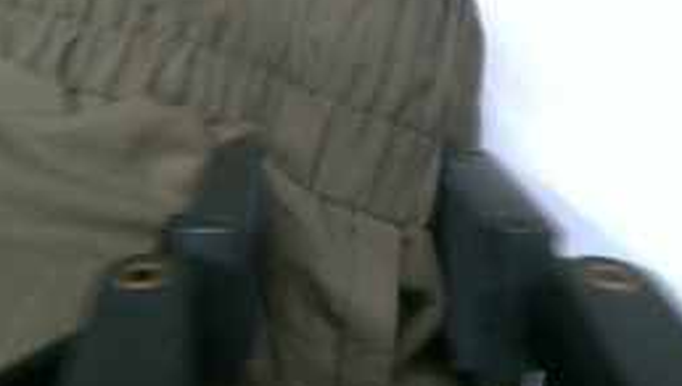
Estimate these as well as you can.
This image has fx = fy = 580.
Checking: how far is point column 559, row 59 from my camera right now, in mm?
142 millimetres.
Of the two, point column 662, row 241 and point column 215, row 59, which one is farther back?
Point column 215, row 59.
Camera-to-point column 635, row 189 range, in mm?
123 millimetres.
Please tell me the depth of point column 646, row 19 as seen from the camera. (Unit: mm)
144 millimetres.
